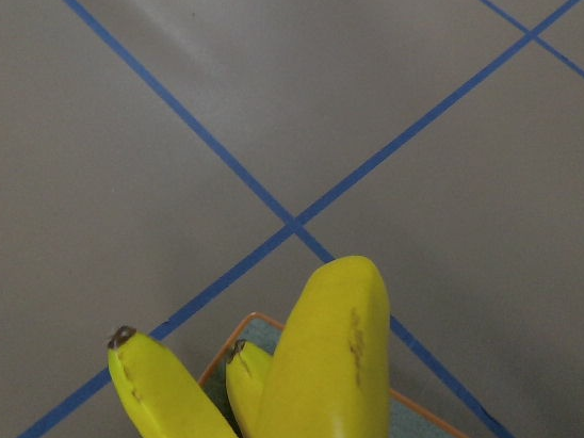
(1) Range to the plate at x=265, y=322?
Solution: 32.6 cm
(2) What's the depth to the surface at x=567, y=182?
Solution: 50.7 cm
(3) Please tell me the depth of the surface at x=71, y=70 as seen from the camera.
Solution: 46.6 cm
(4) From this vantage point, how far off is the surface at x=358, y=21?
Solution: 56.0 cm
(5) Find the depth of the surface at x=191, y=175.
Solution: 43.8 cm
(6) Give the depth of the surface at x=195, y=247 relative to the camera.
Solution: 40.9 cm
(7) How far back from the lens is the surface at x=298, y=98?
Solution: 49.8 cm
